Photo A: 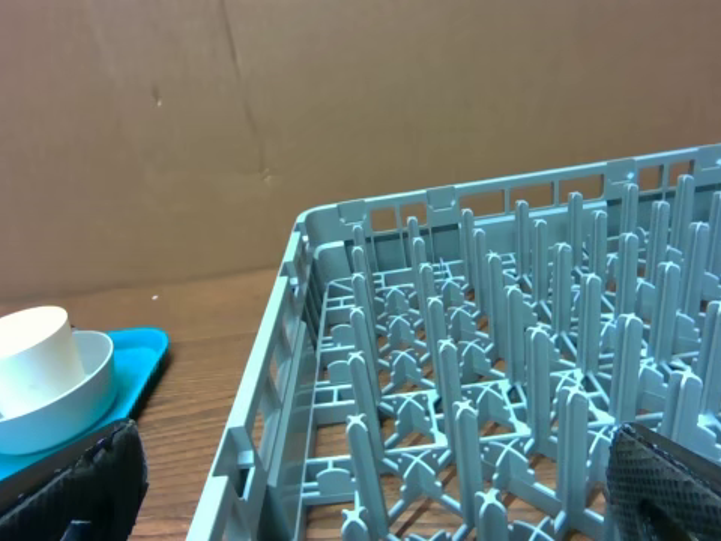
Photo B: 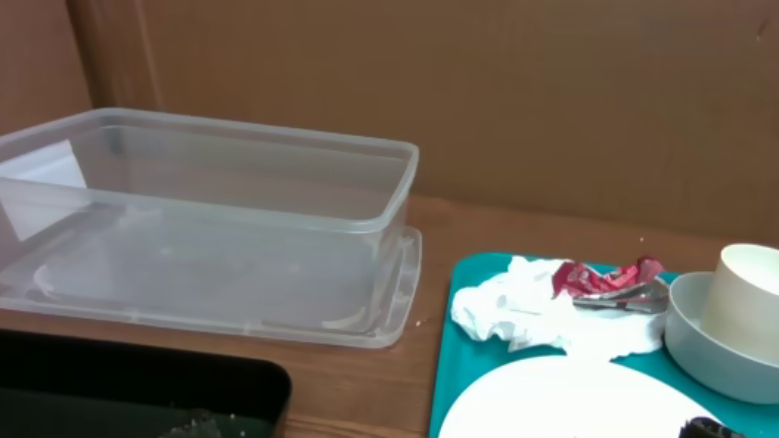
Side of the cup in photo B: right.
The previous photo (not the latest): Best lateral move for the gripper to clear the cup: right.
